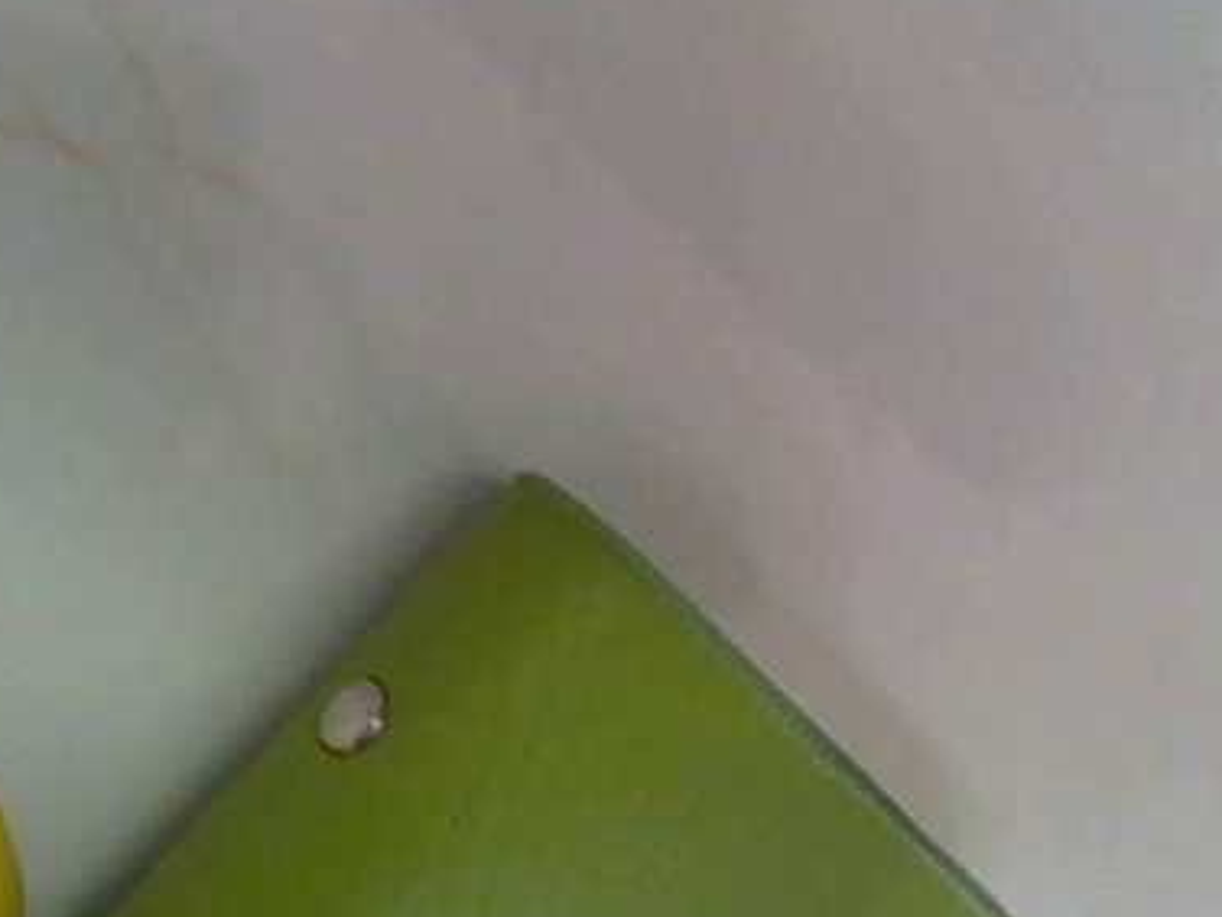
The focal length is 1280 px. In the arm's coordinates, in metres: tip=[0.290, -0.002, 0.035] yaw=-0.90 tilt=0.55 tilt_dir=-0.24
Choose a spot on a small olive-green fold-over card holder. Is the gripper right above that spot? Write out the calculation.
Small olive-green fold-over card holder: at (544, 892)
Spot straight below the gripper: (632, 829)
Offset right in the image ≈ -0.007 m
Offset up in the image ≈ -0.004 m
Image right, in the arm's axes = (cos(yaw), sin(yaw)) = (cos(-0.90), sin(-0.90)) = (0.622, -0.783)
Image up, in the arm's axes = (-sin(yaw), cos(yaw)) = (0.783, 0.622)
Move = offset right · image right + offset up · image up = -0.007 · (0.622, -0.783) + (-0.004) · (0.783, 0.622) = (-0.007, 0.003) m
Goal = tip + move = (0.290, -0.002) + (-0.007, 0.003) = (0.283, 0.001) m
Length of the move = √((-0.007)² + 0.003²) = 0.008 m
Lined up (within 0.02 m)? 0.008 < 0.02, so yes
